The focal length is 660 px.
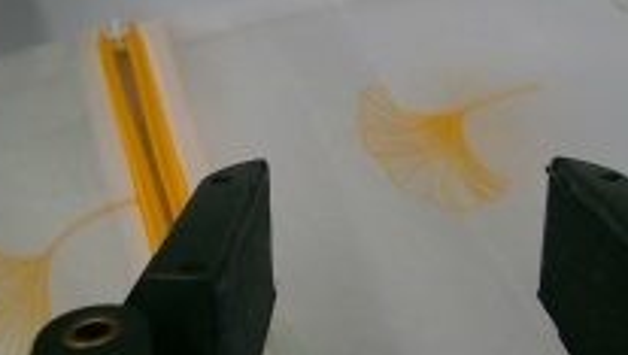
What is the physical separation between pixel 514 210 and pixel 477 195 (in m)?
0.011

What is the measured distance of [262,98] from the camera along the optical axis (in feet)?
0.677

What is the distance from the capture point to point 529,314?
166 millimetres

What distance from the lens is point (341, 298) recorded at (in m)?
0.169

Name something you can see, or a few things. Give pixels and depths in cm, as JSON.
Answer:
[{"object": "yellow zipper", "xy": [153, 165], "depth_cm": 19.6}]

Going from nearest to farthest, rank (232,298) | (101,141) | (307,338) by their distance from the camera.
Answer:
1. (232,298)
2. (307,338)
3. (101,141)

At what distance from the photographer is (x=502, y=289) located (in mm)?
170

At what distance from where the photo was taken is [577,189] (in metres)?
0.084

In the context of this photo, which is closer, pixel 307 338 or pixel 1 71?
pixel 307 338

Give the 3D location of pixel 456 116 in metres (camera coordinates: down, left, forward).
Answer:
(-0.019, -0.044, 0.198)

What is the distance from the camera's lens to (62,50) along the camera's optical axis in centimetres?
22.8

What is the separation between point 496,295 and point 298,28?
11.0 cm

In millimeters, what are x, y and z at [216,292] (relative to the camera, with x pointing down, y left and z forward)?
(12, 10, 70)

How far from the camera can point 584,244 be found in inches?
3.24

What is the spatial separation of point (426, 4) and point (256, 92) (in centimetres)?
6.8

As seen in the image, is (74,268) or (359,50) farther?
(359,50)

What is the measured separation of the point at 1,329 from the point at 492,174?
0.137 metres

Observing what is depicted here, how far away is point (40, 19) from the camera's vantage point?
0.780 feet
